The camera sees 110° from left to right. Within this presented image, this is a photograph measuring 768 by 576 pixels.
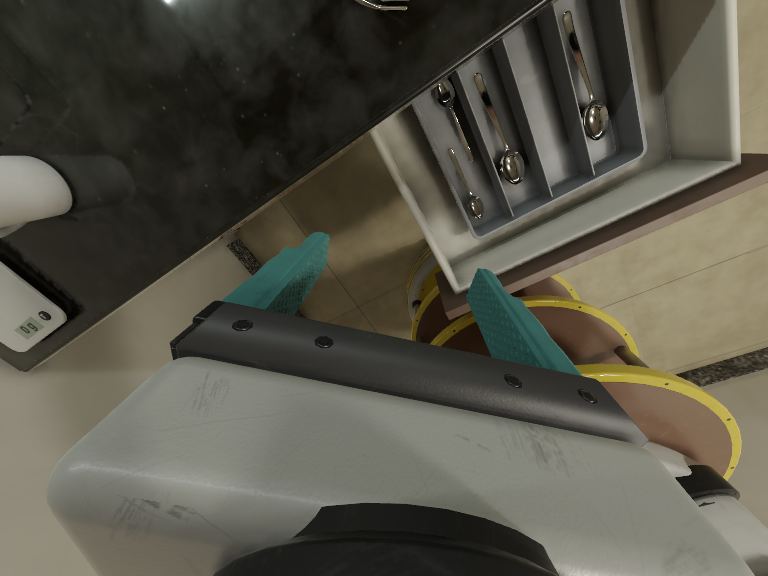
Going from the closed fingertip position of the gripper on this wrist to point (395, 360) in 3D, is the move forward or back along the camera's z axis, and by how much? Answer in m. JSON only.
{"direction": "back", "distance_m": 0.116}

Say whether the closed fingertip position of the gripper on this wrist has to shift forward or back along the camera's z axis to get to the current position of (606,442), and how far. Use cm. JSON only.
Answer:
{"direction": "back", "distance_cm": 12.6}

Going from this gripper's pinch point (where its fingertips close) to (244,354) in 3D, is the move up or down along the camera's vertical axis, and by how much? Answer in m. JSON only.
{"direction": "down", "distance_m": 0.029}

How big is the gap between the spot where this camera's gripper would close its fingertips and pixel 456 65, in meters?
0.254

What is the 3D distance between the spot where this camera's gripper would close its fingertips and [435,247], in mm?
297

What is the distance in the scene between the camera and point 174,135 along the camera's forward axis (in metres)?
0.333

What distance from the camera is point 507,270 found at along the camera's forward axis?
0.477 meters

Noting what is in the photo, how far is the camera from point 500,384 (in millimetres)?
69

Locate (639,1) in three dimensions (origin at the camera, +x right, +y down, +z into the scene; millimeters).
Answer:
(365, -410, 386)

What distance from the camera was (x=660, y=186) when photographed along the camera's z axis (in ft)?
1.395

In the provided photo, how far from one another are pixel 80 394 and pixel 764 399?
2571mm

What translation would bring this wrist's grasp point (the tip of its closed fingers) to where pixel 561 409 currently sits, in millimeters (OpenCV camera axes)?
(32, 44, -119)

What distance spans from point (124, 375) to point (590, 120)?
115.2cm

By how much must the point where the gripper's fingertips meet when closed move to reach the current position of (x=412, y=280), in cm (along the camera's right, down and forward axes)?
(11.1, -1.8, 96.8)

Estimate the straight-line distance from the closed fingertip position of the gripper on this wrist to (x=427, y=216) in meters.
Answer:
0.386

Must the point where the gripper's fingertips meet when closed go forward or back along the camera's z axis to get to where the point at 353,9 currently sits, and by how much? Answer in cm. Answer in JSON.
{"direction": "forward", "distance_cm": 8.6}

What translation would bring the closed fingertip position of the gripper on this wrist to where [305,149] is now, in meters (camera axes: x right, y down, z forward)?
(-0.108, -0.156, 0.147)

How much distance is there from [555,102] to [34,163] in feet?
2.446

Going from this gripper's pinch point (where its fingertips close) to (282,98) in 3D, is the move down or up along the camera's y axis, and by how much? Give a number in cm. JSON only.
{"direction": "up", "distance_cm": 20.3}

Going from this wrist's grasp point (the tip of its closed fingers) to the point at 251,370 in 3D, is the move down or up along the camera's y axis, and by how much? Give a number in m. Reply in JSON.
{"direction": "down", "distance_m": 0.031}
